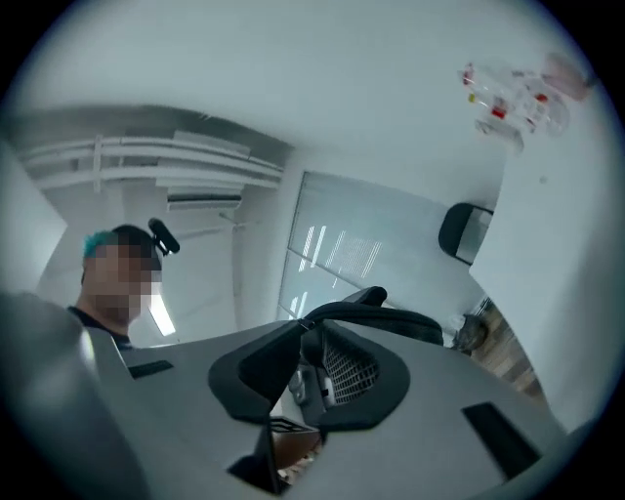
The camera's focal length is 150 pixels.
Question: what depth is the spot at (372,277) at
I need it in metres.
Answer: 1.513 m

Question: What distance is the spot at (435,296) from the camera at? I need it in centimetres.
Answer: 114.8 cm

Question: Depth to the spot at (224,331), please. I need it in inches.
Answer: 120.0 in

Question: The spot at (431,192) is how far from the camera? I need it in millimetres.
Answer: 1034 mm

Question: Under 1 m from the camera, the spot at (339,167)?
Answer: No

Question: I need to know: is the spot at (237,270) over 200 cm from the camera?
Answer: Yes

